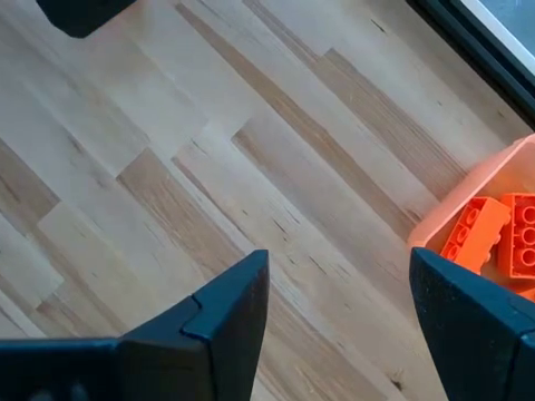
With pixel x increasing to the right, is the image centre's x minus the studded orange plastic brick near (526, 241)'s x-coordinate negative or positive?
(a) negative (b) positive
a
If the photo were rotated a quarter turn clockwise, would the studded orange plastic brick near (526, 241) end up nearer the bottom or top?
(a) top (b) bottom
b
